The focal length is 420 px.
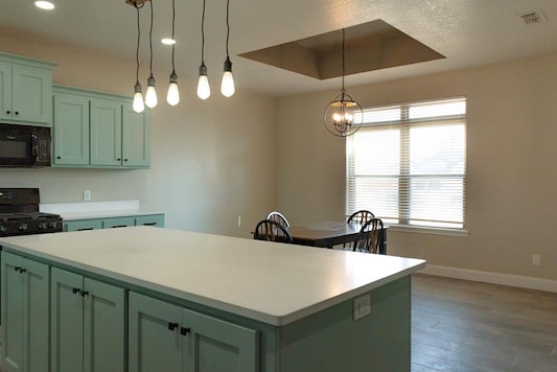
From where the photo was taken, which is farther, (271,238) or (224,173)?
(224,173)

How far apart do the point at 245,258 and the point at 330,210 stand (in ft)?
15.8

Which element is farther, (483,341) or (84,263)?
(483,341)

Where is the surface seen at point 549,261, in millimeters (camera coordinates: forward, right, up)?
(4955, 3112, -871)

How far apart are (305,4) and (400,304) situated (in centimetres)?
255

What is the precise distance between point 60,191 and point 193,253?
3104 mm

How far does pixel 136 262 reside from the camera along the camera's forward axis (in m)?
1.92

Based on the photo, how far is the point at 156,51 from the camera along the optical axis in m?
4.65

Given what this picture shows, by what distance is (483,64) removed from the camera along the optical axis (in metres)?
5.25

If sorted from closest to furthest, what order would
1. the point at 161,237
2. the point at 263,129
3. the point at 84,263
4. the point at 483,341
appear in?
the point at 84,263 → the point at 161,237 → the point at 483,341 → the point at 263,129

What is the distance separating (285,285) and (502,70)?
4.88 metres

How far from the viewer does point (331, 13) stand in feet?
11.8

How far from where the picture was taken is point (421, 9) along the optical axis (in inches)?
139

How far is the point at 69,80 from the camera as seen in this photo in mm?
4626

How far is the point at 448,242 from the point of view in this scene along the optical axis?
5636 mm

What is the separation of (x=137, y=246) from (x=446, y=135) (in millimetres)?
4560

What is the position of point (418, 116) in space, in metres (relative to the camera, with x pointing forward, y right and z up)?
(5.84, 1.92, 0.96)

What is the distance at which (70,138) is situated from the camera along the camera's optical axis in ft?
14.2

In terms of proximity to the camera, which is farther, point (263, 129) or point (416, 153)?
point (263, 129)

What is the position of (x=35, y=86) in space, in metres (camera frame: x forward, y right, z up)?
(3.99, -2.34, 0.96)

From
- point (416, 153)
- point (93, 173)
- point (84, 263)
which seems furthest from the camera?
point (416, 153)

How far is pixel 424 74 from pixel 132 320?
17.0ft

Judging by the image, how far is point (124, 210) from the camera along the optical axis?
504 cm
